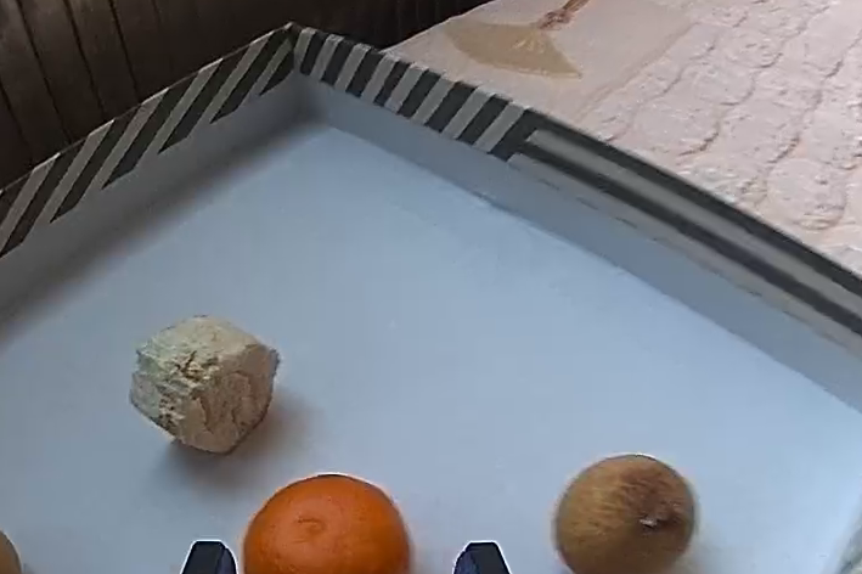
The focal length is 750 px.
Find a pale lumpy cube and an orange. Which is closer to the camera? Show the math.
Pale lumpy cube: at (201, 383), depth ≈ 15.4 cm
Orange: at (328, 536), depth ≈ 13.0 cm
Compare the depths: 13.0 < 15.4
Closer to the camera: orange
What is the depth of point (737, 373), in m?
0.17
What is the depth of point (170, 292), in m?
0.21
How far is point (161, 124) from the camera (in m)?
0.22
